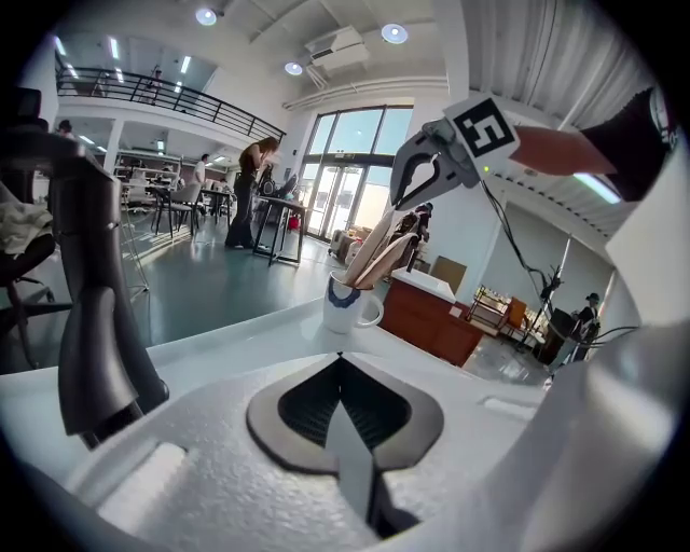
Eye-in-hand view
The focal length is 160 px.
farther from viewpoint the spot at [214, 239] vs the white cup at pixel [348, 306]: spot at [214, 239]
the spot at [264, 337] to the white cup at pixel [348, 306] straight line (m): 0.13
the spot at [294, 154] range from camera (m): 4.80
